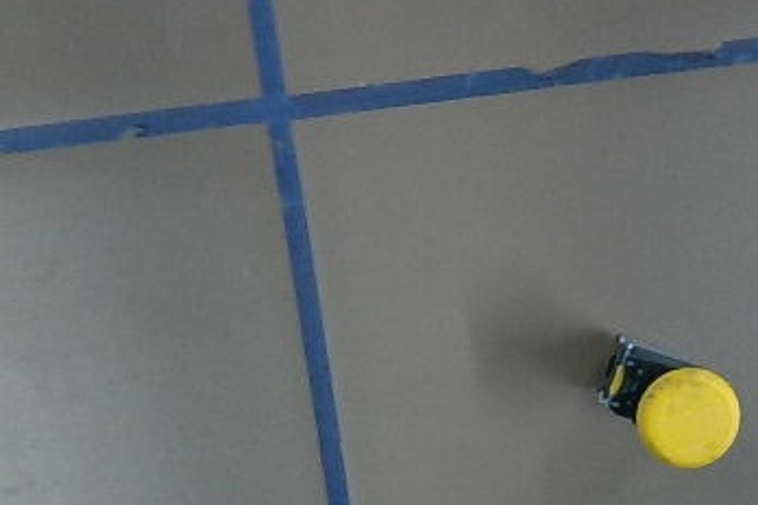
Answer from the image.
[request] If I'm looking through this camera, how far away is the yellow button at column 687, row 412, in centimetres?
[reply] 36.7 cm.
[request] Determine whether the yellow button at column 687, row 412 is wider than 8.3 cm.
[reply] No.
